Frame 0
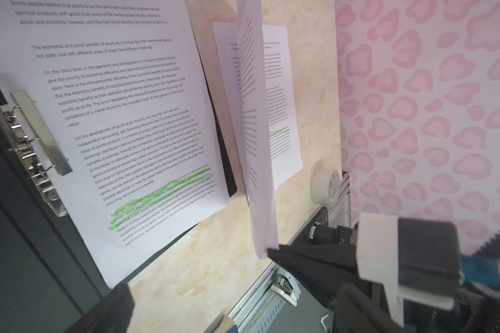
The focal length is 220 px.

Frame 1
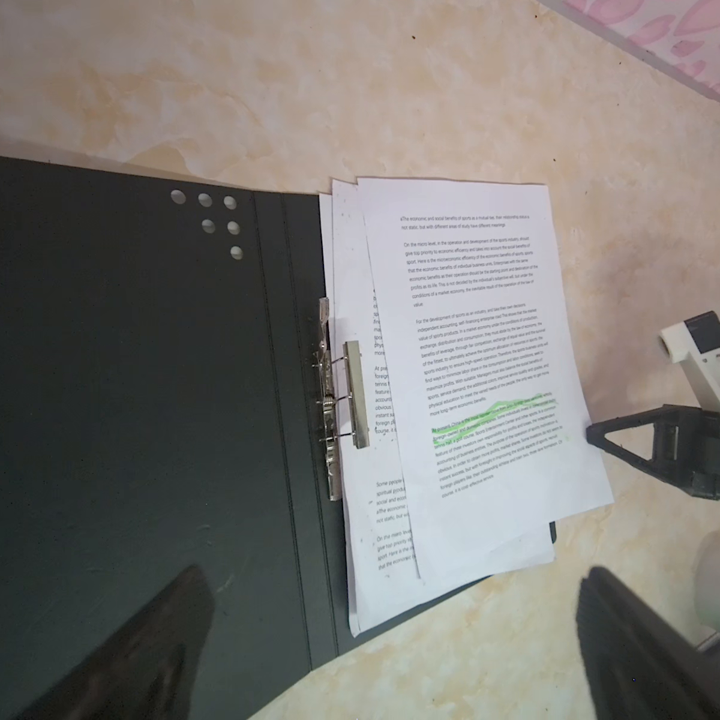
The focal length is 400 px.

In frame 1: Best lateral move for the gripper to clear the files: left.
